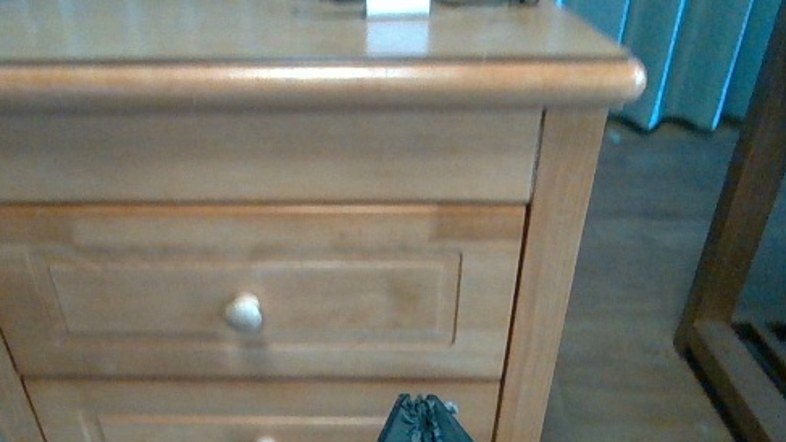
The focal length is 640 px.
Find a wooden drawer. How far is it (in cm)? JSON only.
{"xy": [346, 154], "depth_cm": 38.6}
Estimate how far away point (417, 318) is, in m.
0.455
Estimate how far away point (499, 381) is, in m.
0.493
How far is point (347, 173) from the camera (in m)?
0.394
